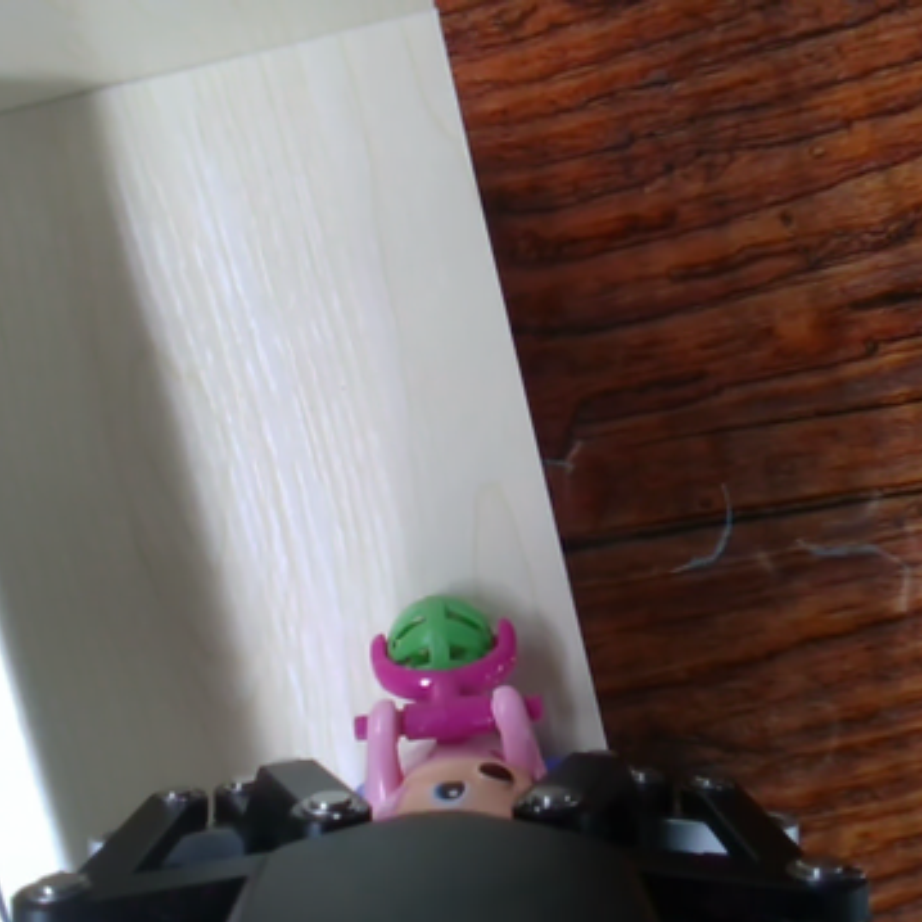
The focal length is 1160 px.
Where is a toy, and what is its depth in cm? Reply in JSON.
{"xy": [443, 666], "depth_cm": 27.9}
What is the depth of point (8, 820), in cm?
31.3
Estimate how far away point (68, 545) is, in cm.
30.3
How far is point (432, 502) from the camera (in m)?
0.302
